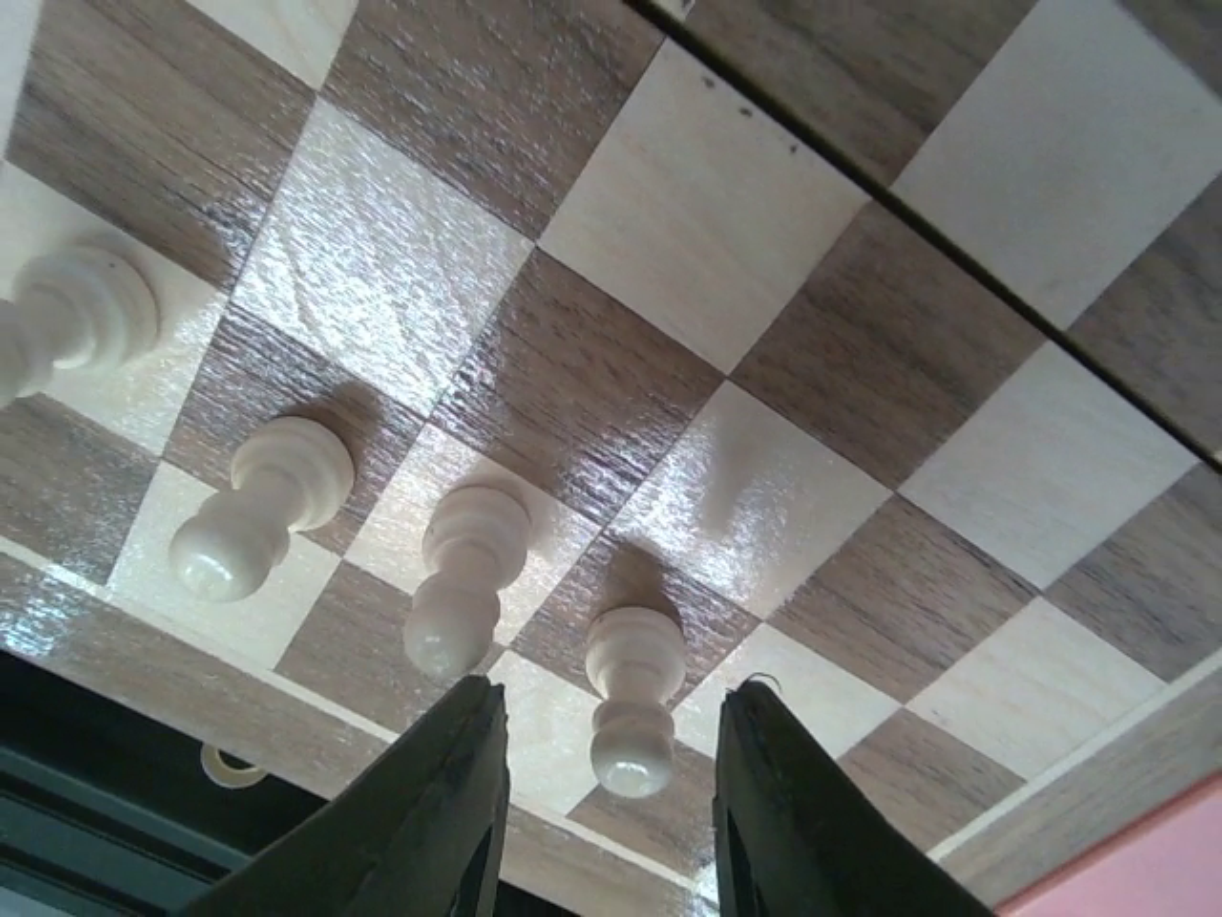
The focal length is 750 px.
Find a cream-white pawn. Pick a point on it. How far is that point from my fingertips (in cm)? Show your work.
Where the fingertips would meet: pixel (620, 722), depth ~ 9.5 cm
Cream-white pawn: pixel (291, 472), depth ~ 10.0 cm
Forward = object depth - fingertip depth = 10.0 - 9.5 = 0.5 cm
Right of the fingertips ~ -4.4 cm
Down from the fingertips ~ -3.2 cm
Total distance = sqrt(forward**2 + right**2 + down**2) = sqrt(0.5**2 + (-4.4)**2 + (-3.2)**2) = 5.5 cm
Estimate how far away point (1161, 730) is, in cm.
12.6
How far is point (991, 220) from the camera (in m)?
0.090
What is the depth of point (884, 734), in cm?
13.0
